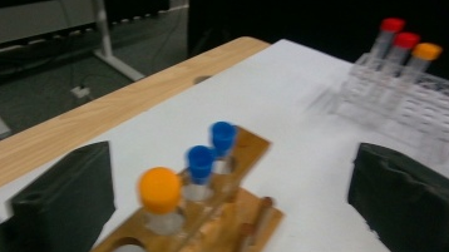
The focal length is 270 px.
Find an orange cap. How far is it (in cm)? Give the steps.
Location: (159, 184)
Endpoints: (159, 167), (159, 213)
Size in pixels = 213 - 167 = 46 px
Actual size ~ 2.2 cm
Distance = focal length * actual size / size in pixels = 270 * 2.2 / 46 = 12.9 cm
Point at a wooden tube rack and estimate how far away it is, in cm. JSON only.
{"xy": [216, 247], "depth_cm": 22.4}
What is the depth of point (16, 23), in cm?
134.1
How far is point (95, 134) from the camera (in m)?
0.363
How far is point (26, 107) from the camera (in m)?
1.353
